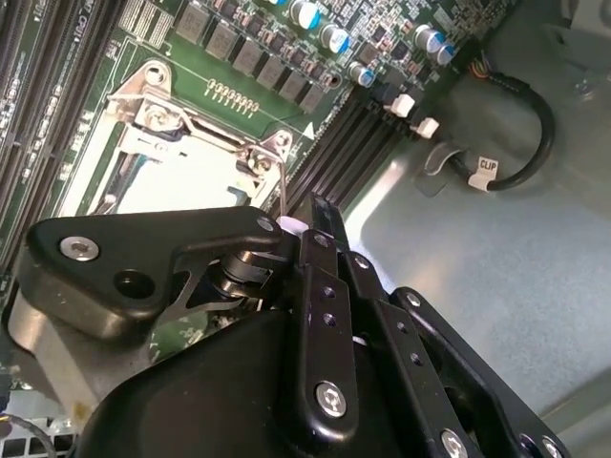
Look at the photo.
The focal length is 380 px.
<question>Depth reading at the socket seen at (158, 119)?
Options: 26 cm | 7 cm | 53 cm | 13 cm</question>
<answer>13 cm</answer>
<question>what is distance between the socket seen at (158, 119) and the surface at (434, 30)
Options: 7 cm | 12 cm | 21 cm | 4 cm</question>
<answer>12 cm</answer>
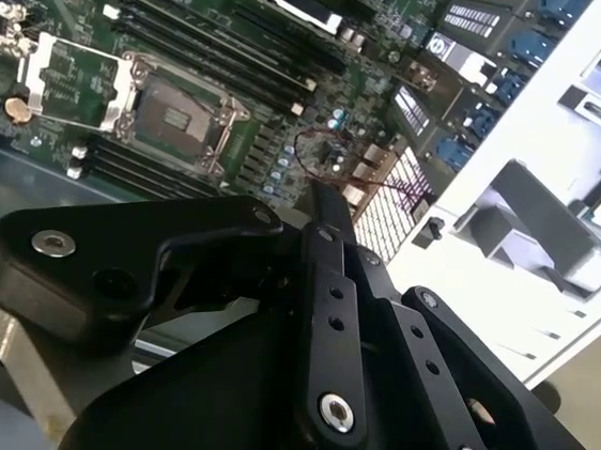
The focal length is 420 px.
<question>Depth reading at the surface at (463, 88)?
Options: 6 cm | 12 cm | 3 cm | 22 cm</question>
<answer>22 cm</answer>
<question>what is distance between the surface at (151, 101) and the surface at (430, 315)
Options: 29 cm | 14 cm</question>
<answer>29 cm</answer>
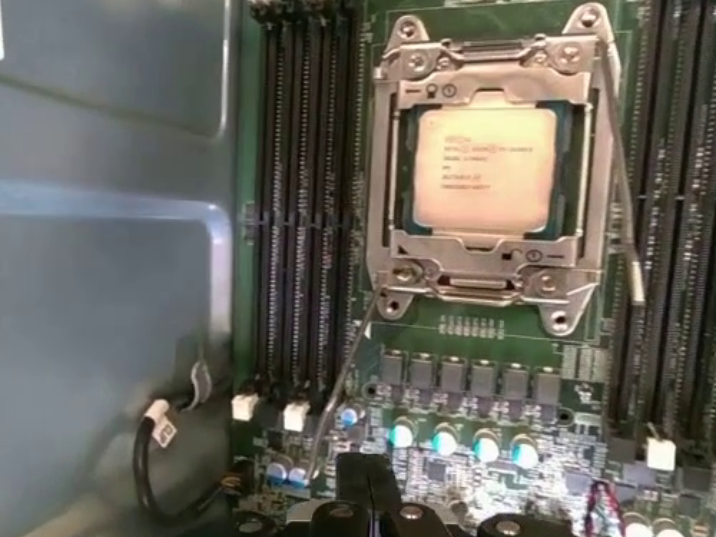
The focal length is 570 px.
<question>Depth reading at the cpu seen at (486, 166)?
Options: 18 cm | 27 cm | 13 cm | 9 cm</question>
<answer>18 cm</answer>
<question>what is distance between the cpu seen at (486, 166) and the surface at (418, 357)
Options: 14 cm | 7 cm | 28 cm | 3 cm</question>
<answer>7 cm</answer>
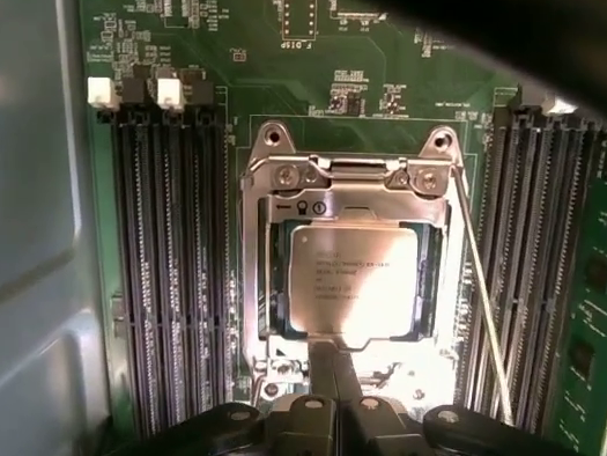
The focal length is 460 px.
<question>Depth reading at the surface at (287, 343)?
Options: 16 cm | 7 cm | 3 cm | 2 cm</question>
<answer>16 cm</answer>
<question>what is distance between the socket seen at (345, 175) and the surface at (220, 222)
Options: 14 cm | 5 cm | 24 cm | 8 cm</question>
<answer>5 cm</answer>
